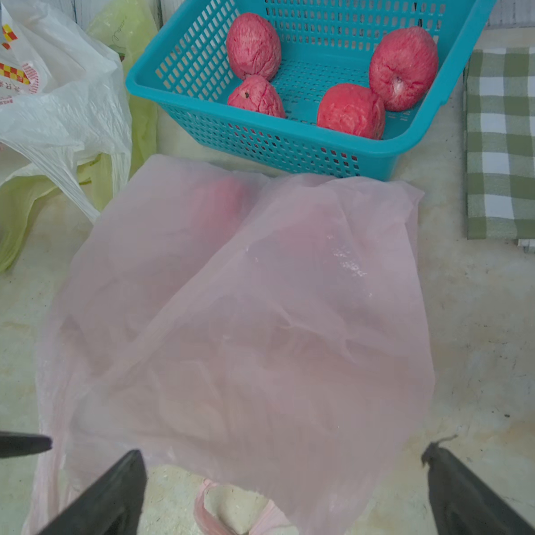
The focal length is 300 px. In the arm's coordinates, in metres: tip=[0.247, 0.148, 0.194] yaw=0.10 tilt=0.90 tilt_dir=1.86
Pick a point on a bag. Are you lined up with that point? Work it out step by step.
Bag: at (25, 110)
Going straight down, the gripper lands at: (341, 435)
Gap right in the picture ≈ -0.318 m
Gap up in the picture ≈ 0.304 m
Picture right, in the arm's axes = (cos(yaw), sin(yaw)) = (cos(0.10), sin(0.10)) = (0.995, 0.100)
Picture up, in the arm's axes = (-sin(yaw), cos(yaw)) = (-0.100, 0.995)
Move = gap right × picture right + gap up × picture up = -0.318 × (0.995, 0.100) + 0.304 × (-0.100, 0.995) = (-0.347, 0.271) m
New position = tip + move = (0.247, 0.148) + (-0.347, 0.271) = (-0.100, 0.419) m
Distance to move = √((-0.347)² + 0.271²) = 0.440 m
Lined up (within 0.02 m)? 0.440 ≥ 0.02, so no
